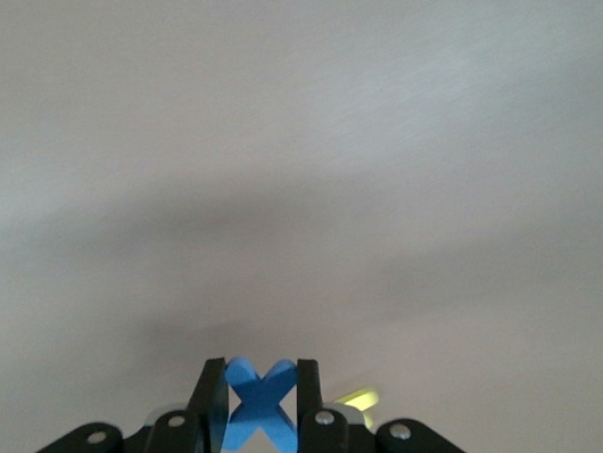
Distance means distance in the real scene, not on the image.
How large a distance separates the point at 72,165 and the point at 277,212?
0.11 meters

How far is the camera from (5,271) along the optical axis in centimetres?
24.2

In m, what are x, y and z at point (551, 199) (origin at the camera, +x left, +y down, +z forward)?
(-0.136, -0.015, 0.242)

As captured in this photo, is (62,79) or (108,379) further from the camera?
(108,379)

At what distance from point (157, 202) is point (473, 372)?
20.4cm

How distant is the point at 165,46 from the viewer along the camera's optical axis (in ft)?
0.74

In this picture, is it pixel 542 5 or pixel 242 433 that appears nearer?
pixel 242 433

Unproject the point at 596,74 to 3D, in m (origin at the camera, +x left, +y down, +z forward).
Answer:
(-0.155, -0.080, 0.232)

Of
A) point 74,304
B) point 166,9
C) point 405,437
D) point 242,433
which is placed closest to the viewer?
point 405,437

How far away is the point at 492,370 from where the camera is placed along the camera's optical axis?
256 mm

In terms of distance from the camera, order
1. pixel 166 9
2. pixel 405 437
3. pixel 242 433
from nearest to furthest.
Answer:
pixel 405 437
pixel 242 433
pixel 166 9

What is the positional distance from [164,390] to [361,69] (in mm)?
210

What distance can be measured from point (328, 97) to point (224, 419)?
16.1cm

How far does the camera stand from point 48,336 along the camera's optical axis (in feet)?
0.81

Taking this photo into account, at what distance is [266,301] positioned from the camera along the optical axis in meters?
0.25

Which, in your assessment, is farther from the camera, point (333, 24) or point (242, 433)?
point (333, 24)

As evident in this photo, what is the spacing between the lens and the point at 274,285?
0.24 m

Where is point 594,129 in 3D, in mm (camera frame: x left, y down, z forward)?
(-156, -52, 236)

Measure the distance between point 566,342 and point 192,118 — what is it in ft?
0.80

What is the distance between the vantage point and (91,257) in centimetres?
24.1

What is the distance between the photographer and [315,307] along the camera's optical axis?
248 mm

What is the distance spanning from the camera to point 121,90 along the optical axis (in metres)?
0.23

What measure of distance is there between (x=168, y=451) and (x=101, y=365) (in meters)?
0.17
